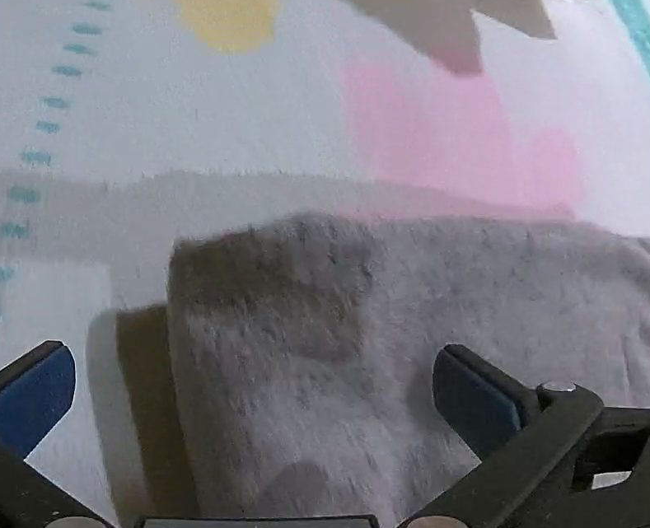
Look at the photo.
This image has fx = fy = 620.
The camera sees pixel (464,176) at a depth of 317 millimeters.
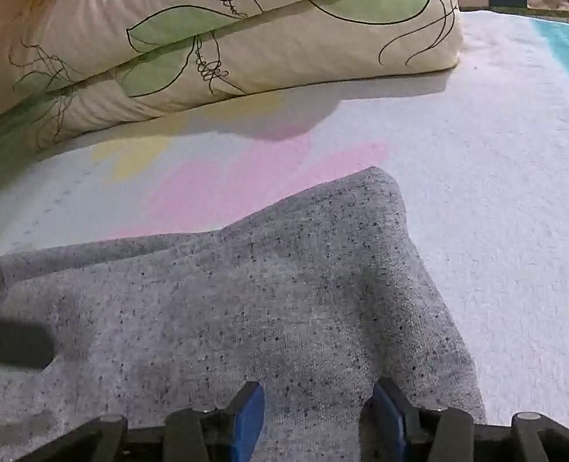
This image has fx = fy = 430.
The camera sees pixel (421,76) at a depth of 399 millimeters.
